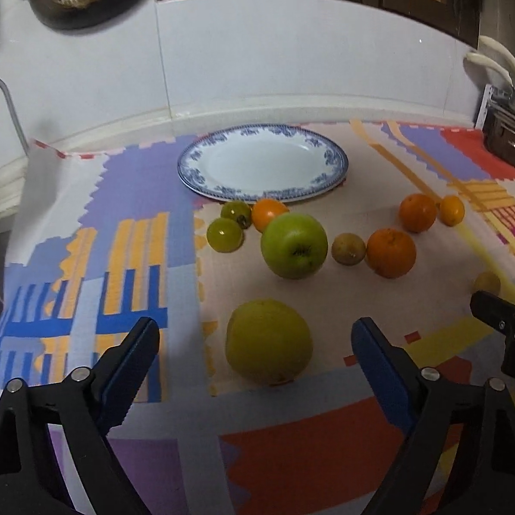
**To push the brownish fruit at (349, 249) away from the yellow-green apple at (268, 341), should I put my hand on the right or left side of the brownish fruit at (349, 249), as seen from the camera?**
left

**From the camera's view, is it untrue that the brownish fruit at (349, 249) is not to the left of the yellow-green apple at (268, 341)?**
no

